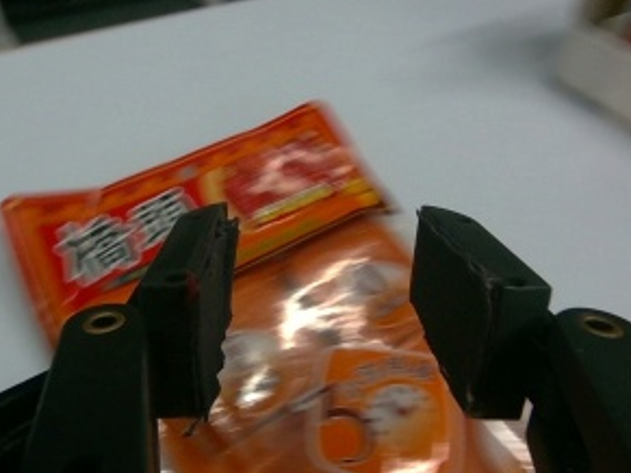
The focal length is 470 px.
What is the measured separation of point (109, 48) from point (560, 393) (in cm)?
37.4

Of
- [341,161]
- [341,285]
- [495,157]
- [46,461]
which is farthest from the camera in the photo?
[495,157]

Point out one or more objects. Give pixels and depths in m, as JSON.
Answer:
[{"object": "packet", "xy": [254, 250], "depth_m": 0.225}]

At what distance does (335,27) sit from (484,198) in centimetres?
22.3

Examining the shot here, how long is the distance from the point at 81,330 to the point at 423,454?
132 mm

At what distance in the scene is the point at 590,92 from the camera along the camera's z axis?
381 millimetres

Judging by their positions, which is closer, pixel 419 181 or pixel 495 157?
pixel 419 181

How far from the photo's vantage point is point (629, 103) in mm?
364

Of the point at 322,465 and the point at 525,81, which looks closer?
the point at 322,465

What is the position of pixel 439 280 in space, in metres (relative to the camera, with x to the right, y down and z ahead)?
(0.024, 0.009, 0.094)

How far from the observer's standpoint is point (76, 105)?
29.4 centimetres

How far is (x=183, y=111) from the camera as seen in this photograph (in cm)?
30.7

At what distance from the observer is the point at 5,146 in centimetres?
26.1

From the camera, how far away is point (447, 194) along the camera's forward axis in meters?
0.294

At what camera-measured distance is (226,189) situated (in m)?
0.249

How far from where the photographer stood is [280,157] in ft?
0.877

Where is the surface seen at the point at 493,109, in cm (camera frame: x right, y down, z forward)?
(13.4, -9.7, 36.6)

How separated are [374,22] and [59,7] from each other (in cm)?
164.3
